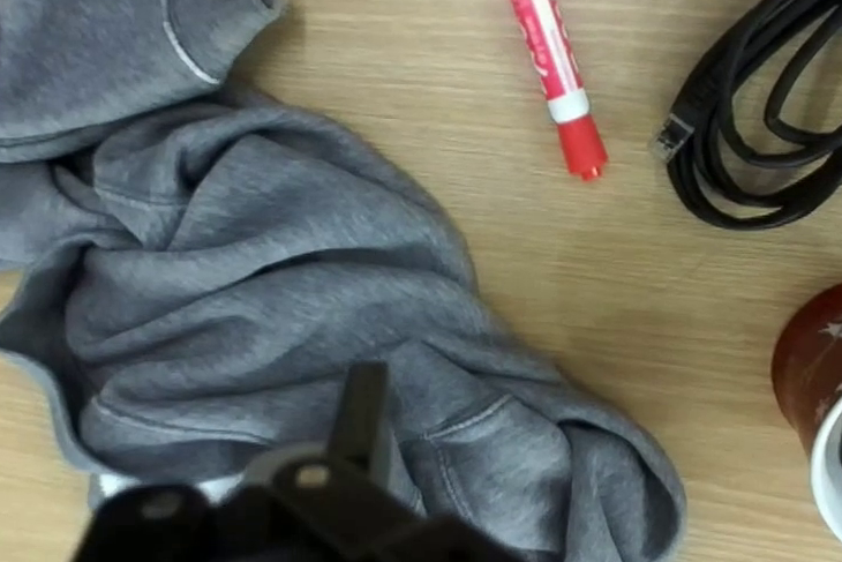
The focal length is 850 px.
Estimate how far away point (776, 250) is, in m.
0.374
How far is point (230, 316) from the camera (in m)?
0.353
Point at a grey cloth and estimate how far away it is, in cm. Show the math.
Location: (241, 257)
Opposite edges: (54, 426), (388, 163)
Apparent size = sqrt((388 - 54)^2 + (426 - 163)^2) = 425 px
Physical size: about 18.2 cm
Distance = focal length * physical size / apparent size = 850 * 18.2 / 425 = 36.4 cm
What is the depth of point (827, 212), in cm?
36.6
